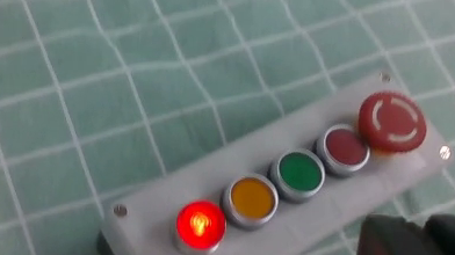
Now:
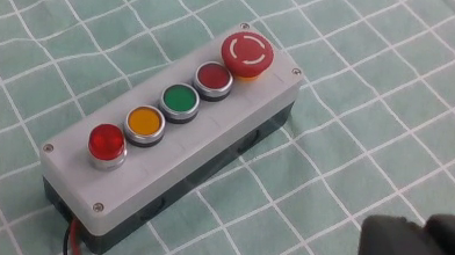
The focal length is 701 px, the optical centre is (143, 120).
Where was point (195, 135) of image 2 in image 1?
[311, 221]
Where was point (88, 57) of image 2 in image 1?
[169, 69]
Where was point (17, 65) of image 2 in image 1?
[79, 64]
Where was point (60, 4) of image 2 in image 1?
out of view
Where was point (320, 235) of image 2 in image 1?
out of view
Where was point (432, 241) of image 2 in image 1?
on the gripper
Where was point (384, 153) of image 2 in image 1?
out of view
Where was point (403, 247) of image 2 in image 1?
on the gripper
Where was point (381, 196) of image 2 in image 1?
out of view
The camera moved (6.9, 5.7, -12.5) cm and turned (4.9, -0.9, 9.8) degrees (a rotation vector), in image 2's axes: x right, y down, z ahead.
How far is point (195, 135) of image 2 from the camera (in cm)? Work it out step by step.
Match in image 1: (311, 221)
Lens distortion: small
Corrected for the turn = (311, 221) rotated by (-4.9, 0.9, -9.8) degrees = (345, 252)
Shift in x = 345 - 195 = 150 px
Pixels from centre = 345 - 143 = 202 px
Depth = (focal length * move right - pixels from centre * move ahead) / shift = (701 * 6.9 - 202 * (-12.5)) / 150 = (4836.9 - (-2525)) / 150 = 7361.9 / 150 = 49.1 cm
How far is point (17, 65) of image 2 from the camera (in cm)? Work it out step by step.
Match in image 1: (79, 64)
Lens distortion: small
Corrected for the turn = (79, 64) rotated by (-4.9, 0.9, -9.8) degrees = (87, 135)
Shift in x = 87 - 17 = 70 px
Pixels from centre = 87 - 143 = -56 px
Depth = (focal length * move right - pixels from centre * move ahead) / shift = (701 * 6.9 - (-56) * (-12.5)) / 70 = (4836.9 - 700) / 70 = 4136.9 / 70 = 59.1 cm
